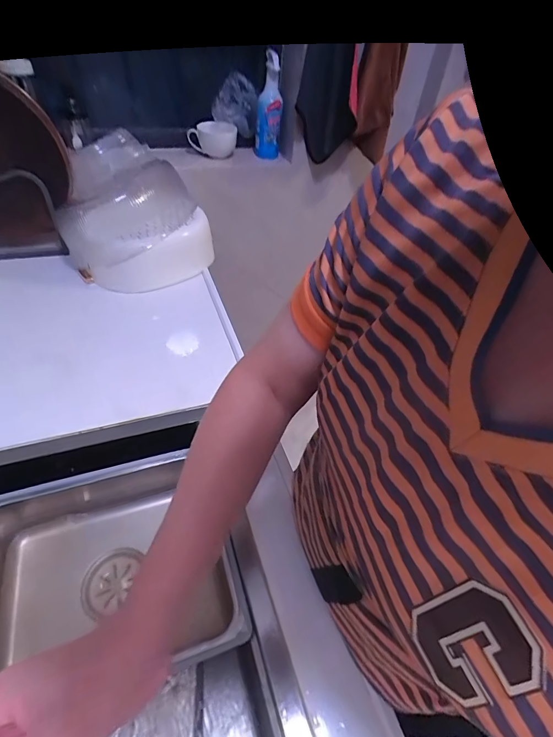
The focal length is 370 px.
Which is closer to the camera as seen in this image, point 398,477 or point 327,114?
point 398,477

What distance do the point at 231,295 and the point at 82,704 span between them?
988mm

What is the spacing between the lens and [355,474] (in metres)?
0.253

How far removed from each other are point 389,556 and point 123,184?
86.3 cm

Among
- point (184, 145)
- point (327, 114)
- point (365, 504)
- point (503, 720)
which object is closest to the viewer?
point (503, 720)

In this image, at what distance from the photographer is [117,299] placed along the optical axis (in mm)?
791

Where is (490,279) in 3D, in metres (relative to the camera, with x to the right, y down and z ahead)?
(0.106, -0.044, 0.184)

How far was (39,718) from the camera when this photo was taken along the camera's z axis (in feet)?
0.607

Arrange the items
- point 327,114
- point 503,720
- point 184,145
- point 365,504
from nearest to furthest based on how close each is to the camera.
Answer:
point 503,720 < point 365,504 < point 327,114 < point 184,145

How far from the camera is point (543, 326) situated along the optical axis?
168mm

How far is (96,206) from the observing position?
30.74 inches

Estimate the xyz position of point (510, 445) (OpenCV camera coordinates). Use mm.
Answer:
(109, 36, 173)

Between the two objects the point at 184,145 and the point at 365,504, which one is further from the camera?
the point at 184,145

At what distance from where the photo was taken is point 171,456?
1.790 ft

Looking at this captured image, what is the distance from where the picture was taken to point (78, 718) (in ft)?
0.623

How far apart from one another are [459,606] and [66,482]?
49.4 cm

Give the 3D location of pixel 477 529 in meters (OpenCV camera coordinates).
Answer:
(0.099, 0.080, 0.184)

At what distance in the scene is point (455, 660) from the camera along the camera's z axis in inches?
7.37

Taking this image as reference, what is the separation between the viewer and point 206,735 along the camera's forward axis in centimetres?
47.3

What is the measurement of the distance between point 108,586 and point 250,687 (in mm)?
243

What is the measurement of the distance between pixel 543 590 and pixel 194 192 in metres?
1.048

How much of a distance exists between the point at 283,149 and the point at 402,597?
100.7 cm
